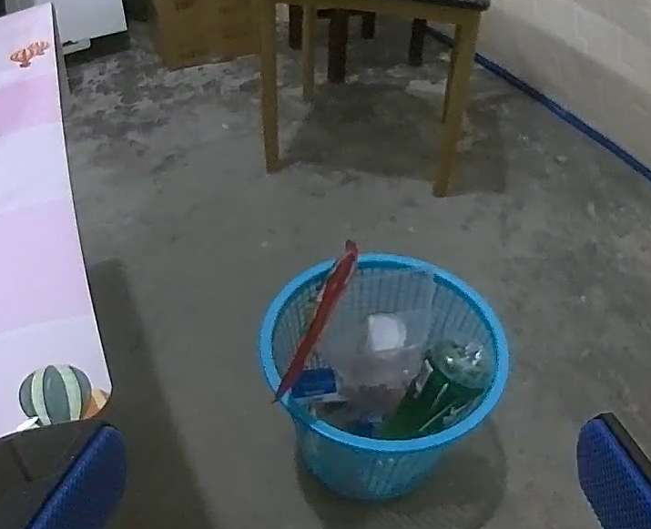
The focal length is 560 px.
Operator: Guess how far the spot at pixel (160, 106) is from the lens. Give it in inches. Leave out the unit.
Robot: 50.0
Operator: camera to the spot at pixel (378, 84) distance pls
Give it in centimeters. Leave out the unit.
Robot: 136.2
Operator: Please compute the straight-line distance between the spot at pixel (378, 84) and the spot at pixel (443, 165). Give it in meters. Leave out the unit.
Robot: 0.466
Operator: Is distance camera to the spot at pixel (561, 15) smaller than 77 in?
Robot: yes
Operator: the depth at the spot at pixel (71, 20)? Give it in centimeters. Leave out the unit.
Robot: 141.7
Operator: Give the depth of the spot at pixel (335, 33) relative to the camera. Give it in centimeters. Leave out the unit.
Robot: 130.9
